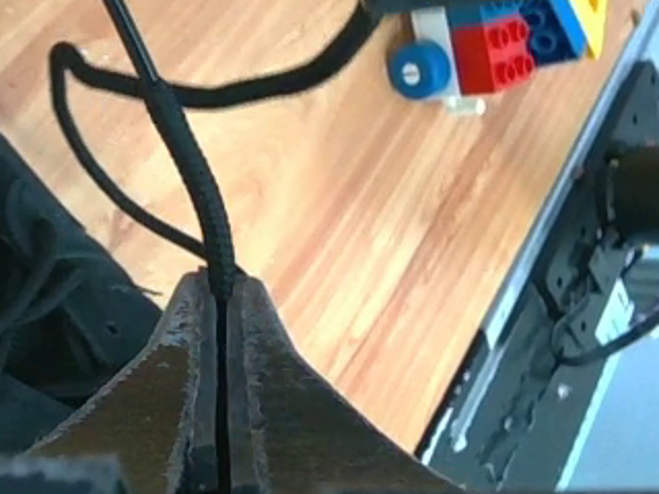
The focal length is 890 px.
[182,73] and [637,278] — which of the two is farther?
[637,278]

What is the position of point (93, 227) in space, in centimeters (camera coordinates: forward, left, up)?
(30.9, 8.4, 0.7)

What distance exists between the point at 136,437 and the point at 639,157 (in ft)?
1.723

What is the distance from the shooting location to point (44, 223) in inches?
8.26

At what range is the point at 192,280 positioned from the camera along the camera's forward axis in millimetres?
138

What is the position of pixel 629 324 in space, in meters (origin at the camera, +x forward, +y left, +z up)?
(0.616, -0.195, -0.050)

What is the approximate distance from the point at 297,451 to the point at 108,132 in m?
0.250

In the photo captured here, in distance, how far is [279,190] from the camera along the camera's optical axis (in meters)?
0.375

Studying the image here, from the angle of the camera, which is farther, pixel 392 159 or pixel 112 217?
pixel 392 159

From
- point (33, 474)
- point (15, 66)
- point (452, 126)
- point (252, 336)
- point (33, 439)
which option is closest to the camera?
point (33, 474)

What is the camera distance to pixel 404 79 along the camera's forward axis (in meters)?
0.422

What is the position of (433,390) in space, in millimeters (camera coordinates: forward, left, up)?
(461, -50, -71)

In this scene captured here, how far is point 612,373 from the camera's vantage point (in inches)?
23.89

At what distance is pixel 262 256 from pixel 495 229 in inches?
6.92

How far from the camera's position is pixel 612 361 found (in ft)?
1.986

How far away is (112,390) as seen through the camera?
3.73 inches

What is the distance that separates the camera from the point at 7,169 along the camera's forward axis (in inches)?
8.30

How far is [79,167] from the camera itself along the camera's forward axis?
0.303 m

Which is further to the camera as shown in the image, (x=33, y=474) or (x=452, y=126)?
(x=452, y=126)

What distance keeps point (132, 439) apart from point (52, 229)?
140 millimetres

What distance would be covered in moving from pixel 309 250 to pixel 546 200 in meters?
0.204

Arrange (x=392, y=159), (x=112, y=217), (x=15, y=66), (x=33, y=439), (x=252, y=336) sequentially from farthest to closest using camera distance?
1. (x=392, y=159)
2. (x=112, y=217)
3. (x=15, y=66)
4. (x=33, y=439)
5. (x=252, y=336)

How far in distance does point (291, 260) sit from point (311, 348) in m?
0.041
